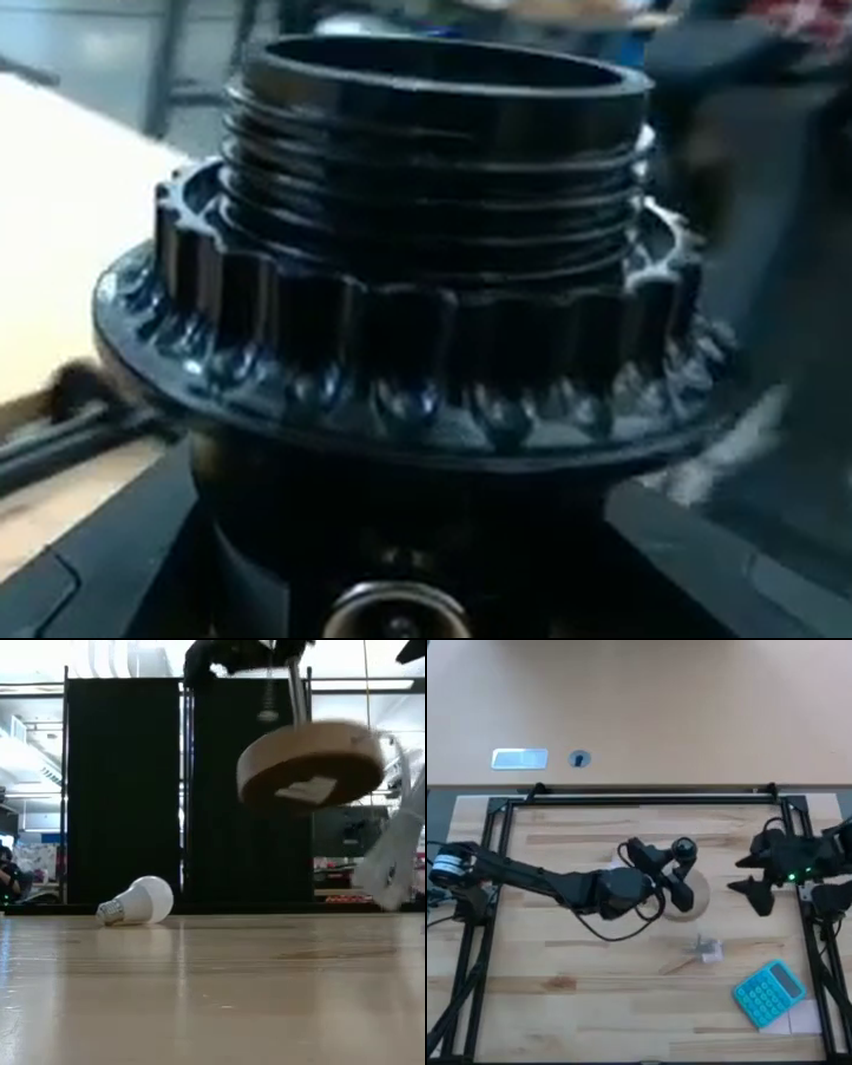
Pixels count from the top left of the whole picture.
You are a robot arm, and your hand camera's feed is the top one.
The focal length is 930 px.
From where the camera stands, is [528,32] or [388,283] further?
[528,32]

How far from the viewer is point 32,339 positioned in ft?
2.232

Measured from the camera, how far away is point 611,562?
81mm

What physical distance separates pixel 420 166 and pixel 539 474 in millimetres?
23

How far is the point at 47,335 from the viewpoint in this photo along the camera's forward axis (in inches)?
27.35

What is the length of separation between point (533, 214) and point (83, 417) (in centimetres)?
59.1

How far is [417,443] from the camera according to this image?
6.4cm

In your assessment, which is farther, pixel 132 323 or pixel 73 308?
pixel 73 308

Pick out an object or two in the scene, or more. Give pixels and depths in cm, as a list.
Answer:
- black socket [428, 280]: 6.6 cm

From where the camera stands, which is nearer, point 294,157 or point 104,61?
point 294,157

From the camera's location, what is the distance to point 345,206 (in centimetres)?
6.5

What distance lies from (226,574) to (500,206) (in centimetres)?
4.1

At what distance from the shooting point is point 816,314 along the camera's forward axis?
222mm

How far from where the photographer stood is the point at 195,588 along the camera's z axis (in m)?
0.079

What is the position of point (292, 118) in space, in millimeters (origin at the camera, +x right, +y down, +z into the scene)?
(-10, -14, 66)

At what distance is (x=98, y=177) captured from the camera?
3.384 feet

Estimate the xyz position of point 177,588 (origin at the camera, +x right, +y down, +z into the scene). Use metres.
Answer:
(-0.020, 0.022, 0.073)

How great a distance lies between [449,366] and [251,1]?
12.776ft
